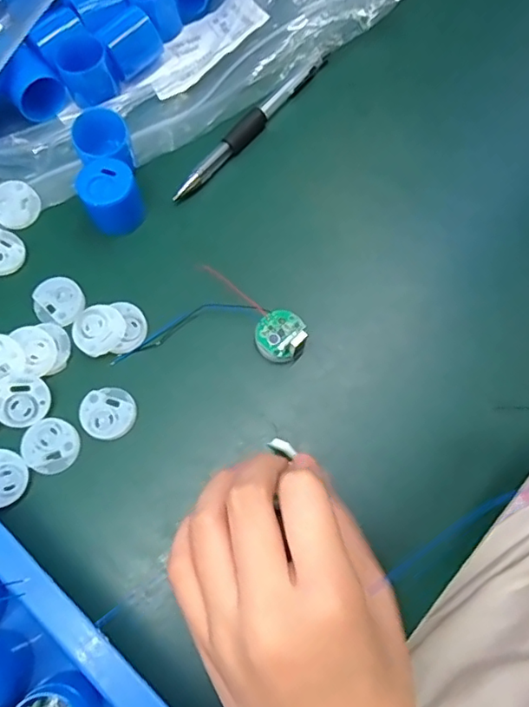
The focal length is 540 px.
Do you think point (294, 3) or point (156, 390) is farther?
point (294, 3)

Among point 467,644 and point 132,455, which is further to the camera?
point 467,644

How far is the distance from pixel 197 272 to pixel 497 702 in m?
0.336

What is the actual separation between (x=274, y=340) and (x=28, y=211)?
0.520ft

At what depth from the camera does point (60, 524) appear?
25.5 cm

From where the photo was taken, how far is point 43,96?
1.064 ft

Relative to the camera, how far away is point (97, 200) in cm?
27.7

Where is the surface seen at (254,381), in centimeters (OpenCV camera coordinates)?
(-0.5, 1.4, 27.1)

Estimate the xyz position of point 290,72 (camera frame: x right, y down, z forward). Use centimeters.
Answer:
(1.6, -16.6, 32.3)

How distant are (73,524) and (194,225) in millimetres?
164

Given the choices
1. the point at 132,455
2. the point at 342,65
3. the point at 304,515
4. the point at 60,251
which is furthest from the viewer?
the point at 342,65

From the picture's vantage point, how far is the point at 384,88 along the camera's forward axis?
340mm

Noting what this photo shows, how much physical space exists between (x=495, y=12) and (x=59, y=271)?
32.2cm

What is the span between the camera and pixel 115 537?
25.3 centimetres

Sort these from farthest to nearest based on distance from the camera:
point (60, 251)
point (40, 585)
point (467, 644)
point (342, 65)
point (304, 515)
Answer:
1. point (467, 644)
2. point (342, 65)
3. point (60, 251)
4. point (40, 585)
5. point (304, 515)

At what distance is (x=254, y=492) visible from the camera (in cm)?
20.1

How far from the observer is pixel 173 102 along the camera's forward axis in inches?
12.89

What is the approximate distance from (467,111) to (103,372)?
0.269m

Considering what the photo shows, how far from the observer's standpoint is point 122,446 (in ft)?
0.870

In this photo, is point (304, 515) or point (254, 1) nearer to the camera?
point (304, 515)

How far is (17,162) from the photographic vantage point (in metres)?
0.303

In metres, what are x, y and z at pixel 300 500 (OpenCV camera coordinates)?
(0.013, 0.052, 0.194)
